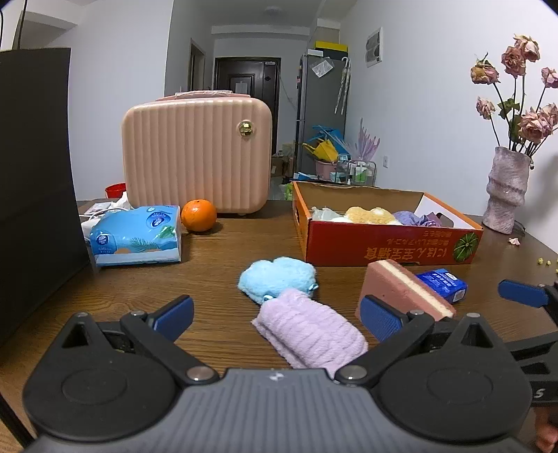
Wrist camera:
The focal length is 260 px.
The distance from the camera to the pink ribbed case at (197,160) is 18 in.
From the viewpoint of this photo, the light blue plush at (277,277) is 11 in away.
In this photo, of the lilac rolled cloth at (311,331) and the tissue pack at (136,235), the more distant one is the tissue pack.
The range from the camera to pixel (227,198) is 20 in.
